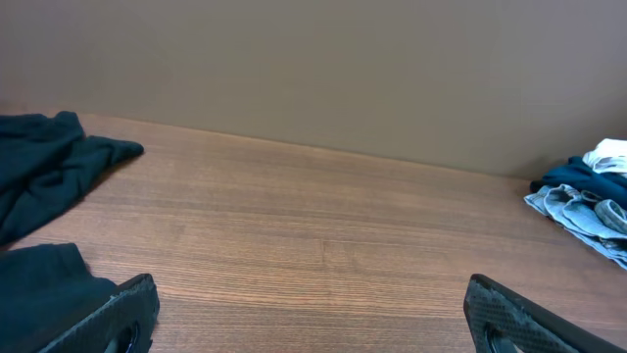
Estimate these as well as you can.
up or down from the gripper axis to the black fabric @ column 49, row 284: down
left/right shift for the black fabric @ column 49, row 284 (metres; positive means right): -0.21
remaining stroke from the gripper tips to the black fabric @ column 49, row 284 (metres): 0.12
